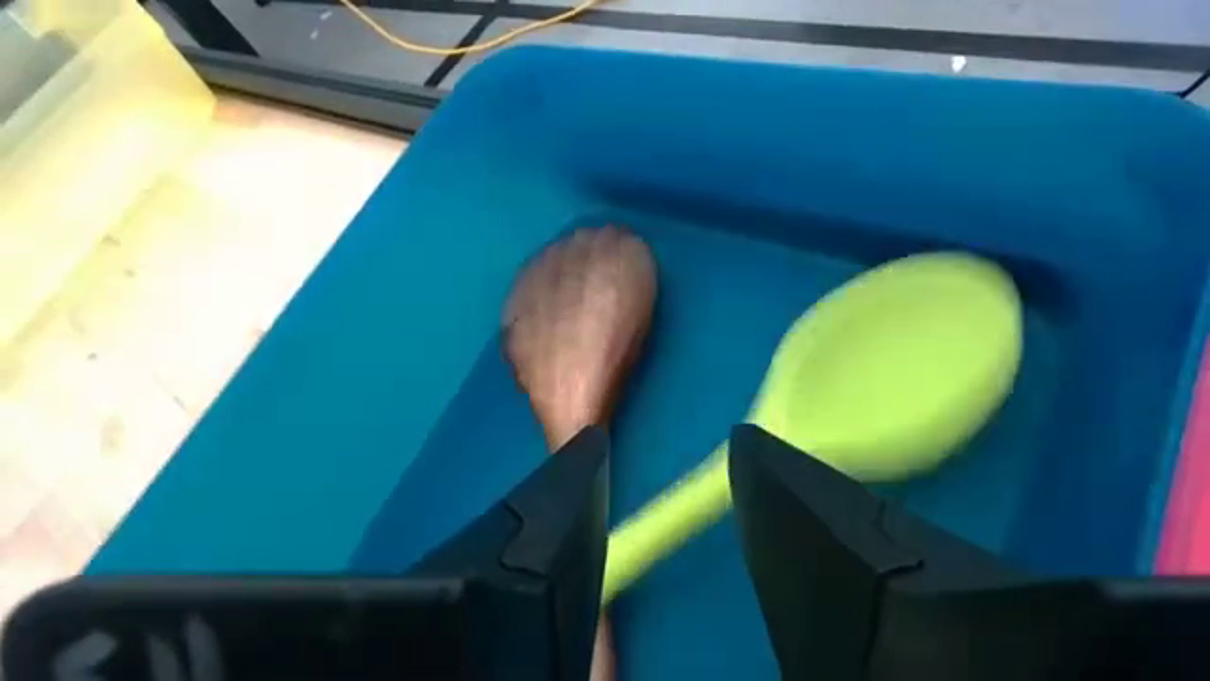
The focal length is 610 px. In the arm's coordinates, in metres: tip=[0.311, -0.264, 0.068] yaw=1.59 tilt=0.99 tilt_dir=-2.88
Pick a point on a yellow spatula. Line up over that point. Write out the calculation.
Yellow spatula: at (893, 369)
Spot straight below the gripper: (736, 549)
Offset right in the image ≈ 0.048 m
Offset up in the image ≈ 0.036 m
Image right, in the arm's axes = (cos(yaw), sin(yaw)) = (cos(1.59), sin(1.59)) = (-0.019, 1.000)
Image up, in the arm's axes = (-sin(yaw), cos(yaw)) = (-1.000, -0.019)
Move = offset right · image right + offset up · image up = 0.048 · (-0.019, 1.000) + 0.036 · (-1.000, -0.019) = (-0.037, 0.047) m
Goal = tip + move = (0.311, -0.264) + (-0.037, 0.047) = (0.274, -0.217) m
Length of the move = √((-0.037)² + 0.047²) = 0.060 m
Lined up to begin with (within 0.02 m)? 0.060 ≥ 0.02, so no
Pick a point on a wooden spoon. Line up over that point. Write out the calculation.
Wooden spoon: at (581, 299)
Spot straight below the gripper: (736, 549)
Offset right in the image ≈ -0.038 m
Offset up in the image ≈ 0.080 m
Image right, in the arm's axes = (cos(yaw), sin(yaw)) = (cos(1.59), sin(1.59)) = (-0.019, 1.000)
Image up, in the arm's axes = (-sin(yaw), cos(yaw)) = (-1.000, -0.019)
Move = offset right · image right + offset up · image up = -0.038 · (-0.019, 1.000) + 0.080 · (-1.000, -0.019) = (-0.079, -0.040) m
Goal = tip + move = (0.311, -0.264) + (-0.079, -0.040) = (0.232, -0.304) m
Length of the move = √((-0.079)² + (-0.040)²) = 0.089 m
Lined up to begin with (within 0.02 m)? 0.089 ≥ 0.02, so no
